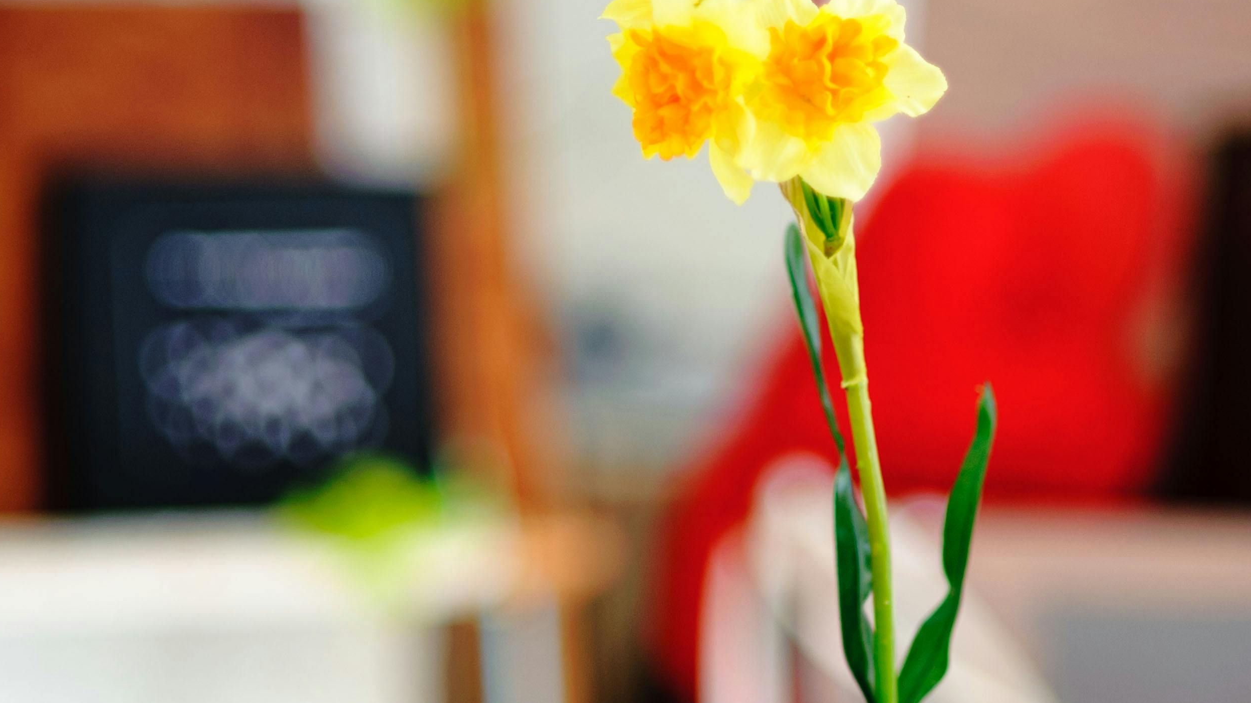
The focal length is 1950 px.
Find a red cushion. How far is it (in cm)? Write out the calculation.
Location: (966, 325)
Edges: (653, 616), (1179, 184)
Span in pixels = √((1179 - 653)² + (616 - 184)²) = 681 px
Actual span ≈ 41.6 cm
Distance = focal length × actual span / span in pixels = 1950 × 41.6 / 681 = 119.1 cm
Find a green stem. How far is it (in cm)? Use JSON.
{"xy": [878, 526], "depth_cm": 46.2}
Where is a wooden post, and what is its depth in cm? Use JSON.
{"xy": [481, 227], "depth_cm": 110.4}
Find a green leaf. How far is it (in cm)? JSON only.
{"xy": [844, 483], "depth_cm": 47.2}
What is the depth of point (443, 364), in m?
1.110
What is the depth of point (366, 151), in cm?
111.3
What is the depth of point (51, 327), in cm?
106.8
